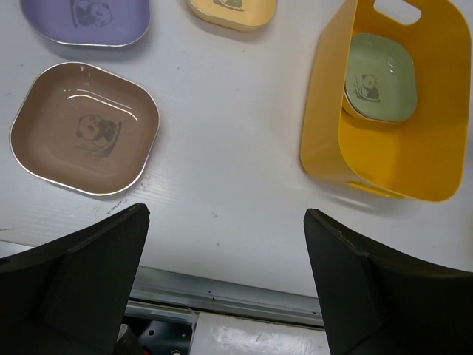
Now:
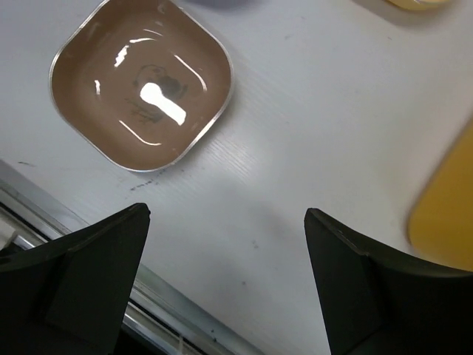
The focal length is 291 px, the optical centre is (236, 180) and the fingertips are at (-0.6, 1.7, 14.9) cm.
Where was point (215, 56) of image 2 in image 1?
[138, 95]
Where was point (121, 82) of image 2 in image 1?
[67, 135]
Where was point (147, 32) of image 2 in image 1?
[76, 91]
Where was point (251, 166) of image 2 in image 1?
[190, 163]
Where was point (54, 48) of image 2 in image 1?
out of view
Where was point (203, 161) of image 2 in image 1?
[155, 171]
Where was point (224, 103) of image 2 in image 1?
[158, 125]
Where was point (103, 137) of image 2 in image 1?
[70, 180]
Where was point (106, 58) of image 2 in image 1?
[48, 119]
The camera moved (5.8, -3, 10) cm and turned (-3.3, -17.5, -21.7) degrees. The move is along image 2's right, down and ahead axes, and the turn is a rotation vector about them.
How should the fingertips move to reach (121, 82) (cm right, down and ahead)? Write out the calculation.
In image 1: (67, 135)
Lens distortion: small
With the camera's turn undone = (67, 135) rotated by (3.3, 17.5, 21.7) degrees = (195, 85)
Parallax in x = 195 - 121 = 74 px
Pixels from centre = 195 - 236 = -41 px
Depth = (focal length × move right - pixels from centre × move ahead) / parallax = (291 × 5.8 - (-41) × 10) / 74 = (1687.8 - (-410)) / 74 = 2097.8 / 74 = 28.3 cm
Right of the camera = (x - centre x) × depth / focal length = (121 - 236) × 28.3 / 291 = -11.2 cm
Down from the camera = (y - centre y) × depth / focal length = (82 - 180) × 28.3 / 291 = -9.5 cm
Offset = (right, down, depth) - fingertips = (-11.2, -9.5, 28.3) - (-0.6, 1.7, 14.9) = (-10.6, -11.2, 13.4) cm
Would closing now pinch that exact spot? no
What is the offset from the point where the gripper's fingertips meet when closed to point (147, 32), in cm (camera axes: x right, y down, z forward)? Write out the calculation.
In image 1: (76, 91)
Lens distortion: small
With the camera's turn undone = (76, 91) rotated by (3.3, 17.5, 21.7) degrees = (216, 48)
Parallax in x = 216 - 147 = 69 px
Pixels from centre = 216 - 236 = -20 px
Depth = (focal length × move right - pixels from centre × move ahead) / parallax = (291 × 5.8 - (-20) × 10) / 69 = (1687.8 - (-200)) / 69 = 1887.8 / 69 = 27.4 cm
Right of the camera ≈ -8.5 cm
Down from the camera ≈ -14.1 cm
Offset = (right, down, depth) - fingertips = (-8.5, -14.1, 27.4) - (-0.6, 1.7, 14.9) = (-7.9, -15.8, 12.5) cm
Would closing now pinch that exact spot? no
